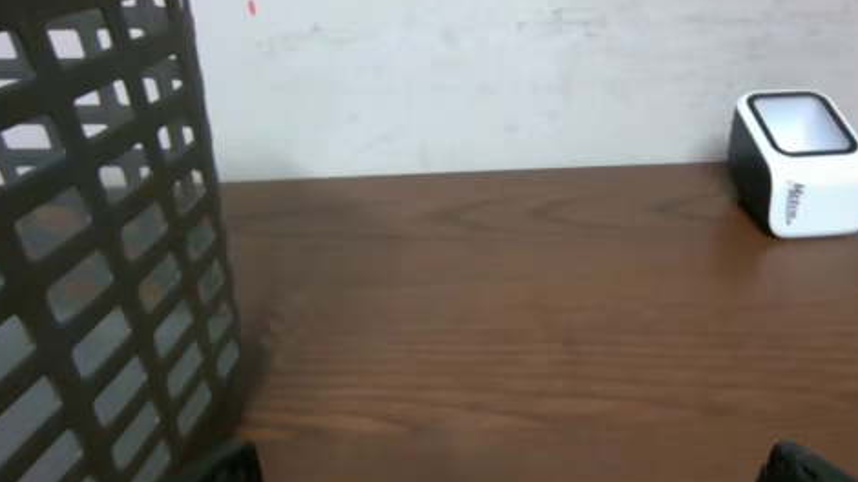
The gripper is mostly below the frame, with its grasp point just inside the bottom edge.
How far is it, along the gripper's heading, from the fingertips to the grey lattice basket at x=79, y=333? 0.09m
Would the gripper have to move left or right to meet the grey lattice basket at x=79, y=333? Left
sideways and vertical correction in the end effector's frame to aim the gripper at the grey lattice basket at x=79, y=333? Left by 0.14m / down by 0.03m
